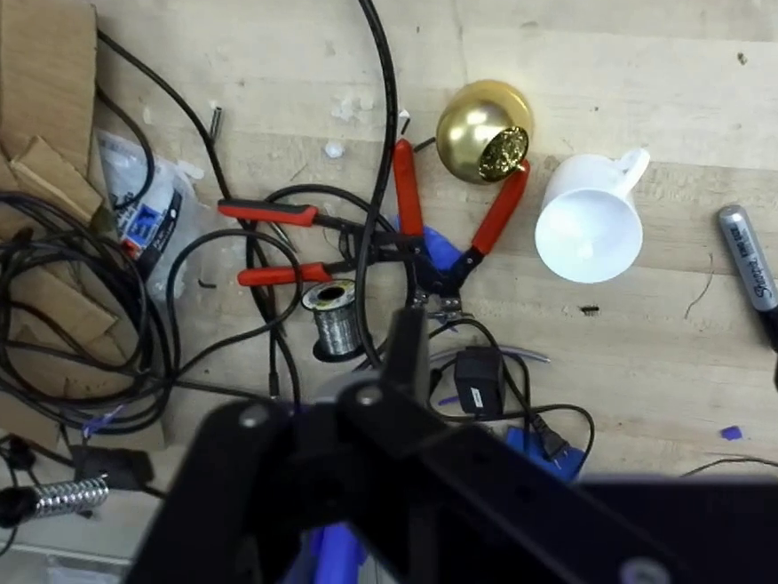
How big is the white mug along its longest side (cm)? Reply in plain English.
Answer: Maybe 9.8 cm.
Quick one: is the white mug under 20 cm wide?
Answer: Yes.
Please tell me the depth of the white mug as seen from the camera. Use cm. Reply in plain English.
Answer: Maybe 44.6 cm.
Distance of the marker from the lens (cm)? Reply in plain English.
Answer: About 49.3 cm from the camera.
